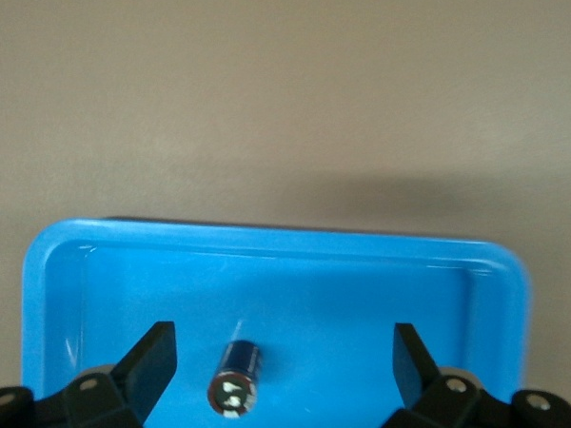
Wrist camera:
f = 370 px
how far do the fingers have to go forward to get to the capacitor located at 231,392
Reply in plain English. Looking down the gripper's axis, the fingertips are behind the capacitor located at 231,392 by 5.4 centimetres.
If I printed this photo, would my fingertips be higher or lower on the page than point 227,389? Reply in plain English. The fingertips are higher in the photo.
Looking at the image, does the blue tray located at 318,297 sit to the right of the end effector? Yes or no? Yes
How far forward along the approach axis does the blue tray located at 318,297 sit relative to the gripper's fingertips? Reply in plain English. Along the tool axis, the blue tray located at 318,297 sits beyond the tool tip by 10.6 centimetres.
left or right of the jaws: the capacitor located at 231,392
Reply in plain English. With the gripper as reference, the capacitor located at 231,392 sits to the left.
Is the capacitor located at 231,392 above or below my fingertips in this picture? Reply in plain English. The capacitor located at 231,392 appears below the fingertips in the picture.
